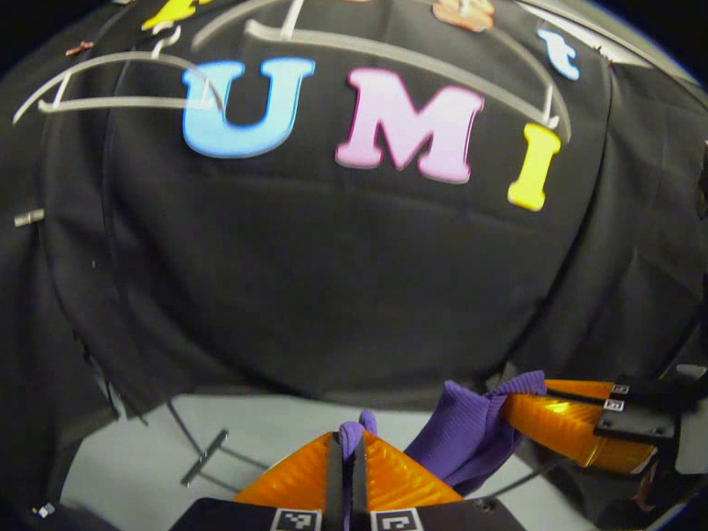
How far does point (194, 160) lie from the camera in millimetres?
579

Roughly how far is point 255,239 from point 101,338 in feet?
2.370

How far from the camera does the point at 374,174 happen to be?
2.136ft

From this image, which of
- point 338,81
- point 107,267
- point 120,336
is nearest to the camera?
point 338,81

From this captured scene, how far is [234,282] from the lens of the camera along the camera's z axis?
729 mm

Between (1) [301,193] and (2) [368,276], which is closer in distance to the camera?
(1) [301,193]

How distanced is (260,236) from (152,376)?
2.469ft

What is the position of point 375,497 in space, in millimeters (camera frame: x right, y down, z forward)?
(8, 87, 68)

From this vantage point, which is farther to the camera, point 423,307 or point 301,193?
point 423,307

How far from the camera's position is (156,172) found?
569mm

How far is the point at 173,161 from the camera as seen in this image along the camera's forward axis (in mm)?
569

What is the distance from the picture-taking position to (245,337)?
82.0 centimetres

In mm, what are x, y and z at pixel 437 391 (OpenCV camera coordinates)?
(387, 643, 1182)

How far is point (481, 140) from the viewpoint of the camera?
634 mm

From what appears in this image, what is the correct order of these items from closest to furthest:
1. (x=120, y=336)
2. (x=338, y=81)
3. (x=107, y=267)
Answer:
(x=338, y=81)
(x=107, y=267)
(x=120, y=336)

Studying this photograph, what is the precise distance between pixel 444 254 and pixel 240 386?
931 mm

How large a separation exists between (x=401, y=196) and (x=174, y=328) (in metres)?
0.797

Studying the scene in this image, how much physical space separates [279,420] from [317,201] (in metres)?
0.958

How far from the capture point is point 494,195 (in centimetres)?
70.7

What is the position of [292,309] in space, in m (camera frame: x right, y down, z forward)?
(-0.171, 0.139, 0.793)

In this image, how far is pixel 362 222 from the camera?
2.296ft

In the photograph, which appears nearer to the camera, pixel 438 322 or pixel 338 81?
pixel 338 81

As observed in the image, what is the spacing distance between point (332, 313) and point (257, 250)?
0.960 ft
